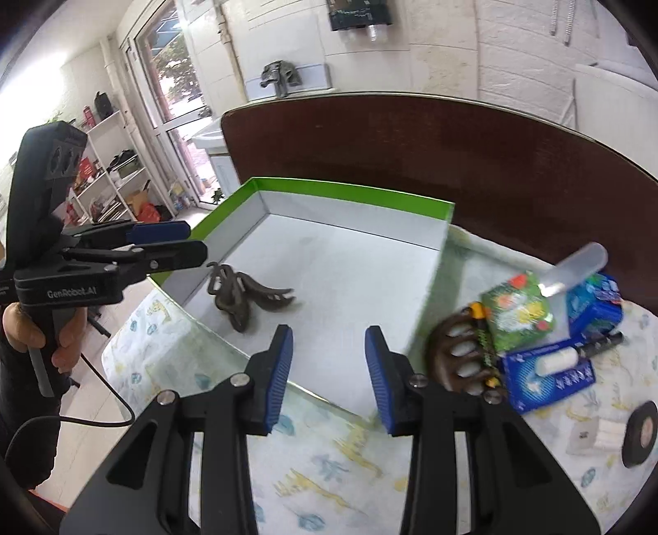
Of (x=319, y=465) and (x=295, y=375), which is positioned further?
(x=295, y=375)

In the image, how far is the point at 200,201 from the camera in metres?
1.840

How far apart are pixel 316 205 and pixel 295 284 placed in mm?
112

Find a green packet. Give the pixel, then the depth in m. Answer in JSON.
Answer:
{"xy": [518, 317], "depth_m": 0.173}

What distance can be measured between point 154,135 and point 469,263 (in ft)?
7.397

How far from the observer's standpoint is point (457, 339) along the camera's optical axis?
18.7 cm

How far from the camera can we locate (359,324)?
0.779 ft

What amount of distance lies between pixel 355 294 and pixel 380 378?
17.9 cm

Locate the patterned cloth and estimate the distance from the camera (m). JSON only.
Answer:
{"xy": [321, 465], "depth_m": 0.156}

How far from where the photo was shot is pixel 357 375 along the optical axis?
206 mm

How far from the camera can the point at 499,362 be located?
0.168m

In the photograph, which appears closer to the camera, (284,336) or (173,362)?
(284,336)

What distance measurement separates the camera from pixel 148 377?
235 mm

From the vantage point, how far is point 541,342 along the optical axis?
15.9 cm

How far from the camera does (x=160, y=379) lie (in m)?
0.232

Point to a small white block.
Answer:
(609, 434)

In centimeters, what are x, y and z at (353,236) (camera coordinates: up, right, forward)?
(4.5, 3.0, 31.9)

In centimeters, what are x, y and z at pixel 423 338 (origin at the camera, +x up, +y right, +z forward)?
(-6.0, 8.5, 21.3)

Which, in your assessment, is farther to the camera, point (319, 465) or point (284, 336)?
point (319, 465)

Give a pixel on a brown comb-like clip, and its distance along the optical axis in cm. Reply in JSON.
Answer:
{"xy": [457, 358], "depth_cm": 17.8}

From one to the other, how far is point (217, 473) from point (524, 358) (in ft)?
0.748
